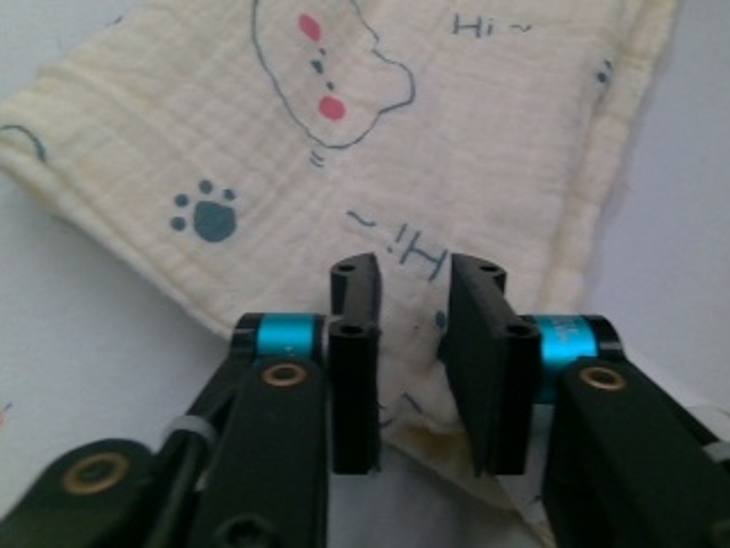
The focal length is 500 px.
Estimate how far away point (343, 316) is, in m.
0.076
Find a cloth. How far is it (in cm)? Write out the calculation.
Pixel: (263, 138)
Opposite edges: (45, 68), (589, 254)
Apparent size = √((589 − 45)² + (254 − 68)²) = 575 px
Physical size ≈ 13.7 cm
Distance = focal length × physical size ÷ apparent size = 500 × 13.7 ÷ 575 = 11.9 cm
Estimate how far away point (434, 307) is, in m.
0.102
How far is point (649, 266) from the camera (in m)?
0.130
